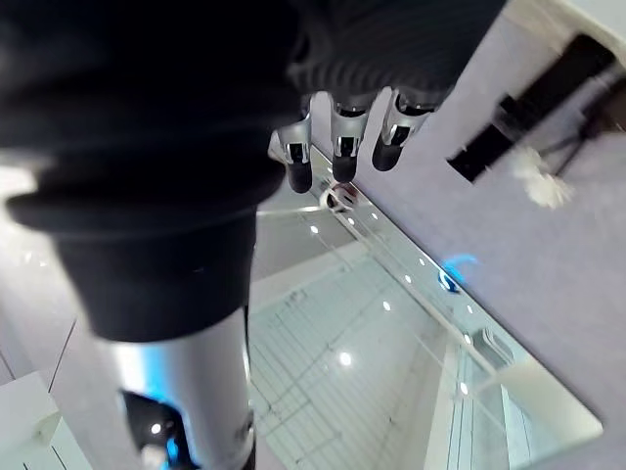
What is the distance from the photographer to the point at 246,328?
0.258ft

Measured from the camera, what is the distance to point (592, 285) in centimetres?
47.5

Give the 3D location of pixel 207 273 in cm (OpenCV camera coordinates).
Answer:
(-2.0, 0.6, 6.1)

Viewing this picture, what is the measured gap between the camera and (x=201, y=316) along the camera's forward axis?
0.211 ft

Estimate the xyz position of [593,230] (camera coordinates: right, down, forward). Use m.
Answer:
(0.451, -0.026, 0.459)

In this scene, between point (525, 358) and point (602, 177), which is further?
point (525, 358)

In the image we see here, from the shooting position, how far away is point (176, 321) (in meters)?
0.06

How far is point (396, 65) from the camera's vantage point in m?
0.06

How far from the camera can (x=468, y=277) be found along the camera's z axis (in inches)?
22.92

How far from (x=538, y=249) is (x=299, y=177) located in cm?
53.9

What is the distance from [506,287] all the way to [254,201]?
0.62 metres

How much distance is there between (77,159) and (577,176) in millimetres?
619

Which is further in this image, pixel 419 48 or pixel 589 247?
pixel 589 247

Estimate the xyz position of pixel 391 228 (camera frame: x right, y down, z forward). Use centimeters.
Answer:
(19.0, -4.0, 64.9)

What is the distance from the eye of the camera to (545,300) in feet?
1.69

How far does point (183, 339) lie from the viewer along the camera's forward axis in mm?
65

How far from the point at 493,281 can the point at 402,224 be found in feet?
0.66

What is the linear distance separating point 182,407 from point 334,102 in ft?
0.42

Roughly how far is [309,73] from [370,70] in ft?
0.05

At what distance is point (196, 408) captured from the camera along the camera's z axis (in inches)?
2.83

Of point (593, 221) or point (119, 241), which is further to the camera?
point (593, 221)

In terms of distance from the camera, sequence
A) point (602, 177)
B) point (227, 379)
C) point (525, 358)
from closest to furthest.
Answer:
point (227, 379), point (602, 177), point (525, 358)

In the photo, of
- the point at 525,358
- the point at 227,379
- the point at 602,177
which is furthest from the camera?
the point at 525,358
